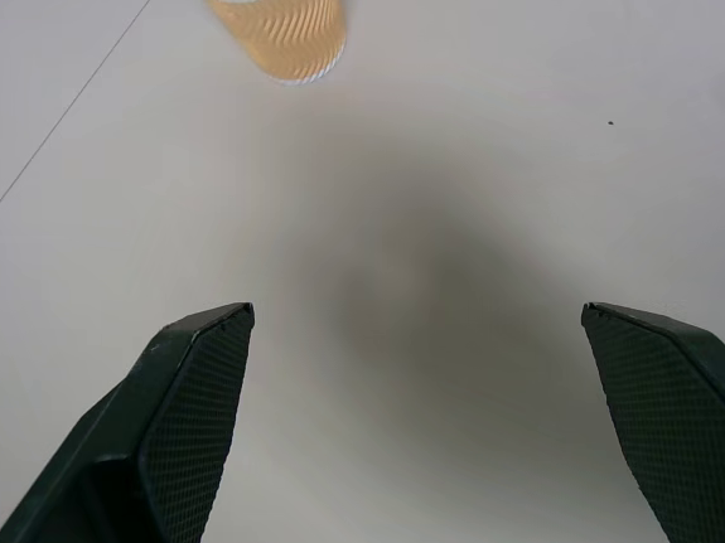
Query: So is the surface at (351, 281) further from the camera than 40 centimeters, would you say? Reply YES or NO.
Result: NO
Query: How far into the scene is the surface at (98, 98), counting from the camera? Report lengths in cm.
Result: 31.7
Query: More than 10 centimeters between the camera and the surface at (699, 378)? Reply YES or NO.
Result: NO
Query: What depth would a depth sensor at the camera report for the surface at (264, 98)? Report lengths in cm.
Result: 28.3
